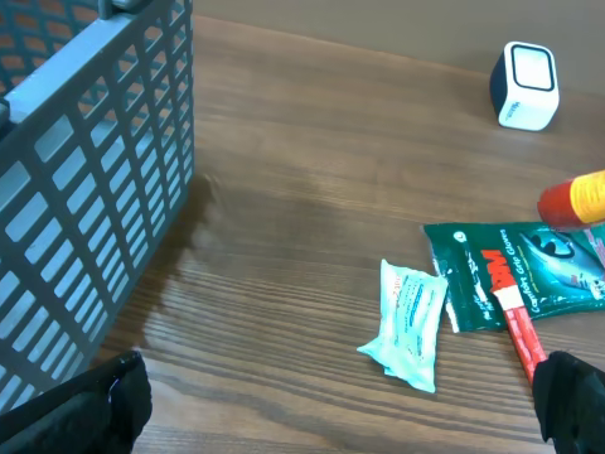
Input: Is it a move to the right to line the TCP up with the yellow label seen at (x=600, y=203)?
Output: Yep.
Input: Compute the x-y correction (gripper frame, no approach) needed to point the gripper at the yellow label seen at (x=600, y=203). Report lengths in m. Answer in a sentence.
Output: To center the yellow label seen at (x=600, y=203) on the tool axis, the gripper moves 0.256m to the right and 0.087m down.
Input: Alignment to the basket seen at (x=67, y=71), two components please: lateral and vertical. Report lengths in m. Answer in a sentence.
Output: To face the basket seen at (x=67, y=71) head-on, the hand should translate 0.129m to the left and 0.055m up.
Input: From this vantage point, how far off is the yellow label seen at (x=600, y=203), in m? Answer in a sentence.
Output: The estimated depth of the yellow label seen at (x=600, y=203) from the camera is 0.412m.
